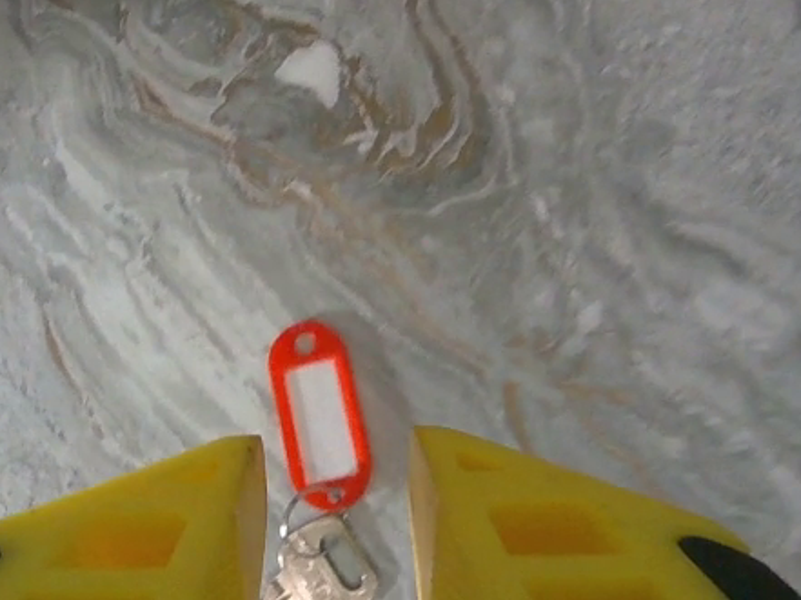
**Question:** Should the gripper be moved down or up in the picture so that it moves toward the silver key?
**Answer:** down

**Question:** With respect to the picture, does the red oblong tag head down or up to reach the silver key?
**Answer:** down

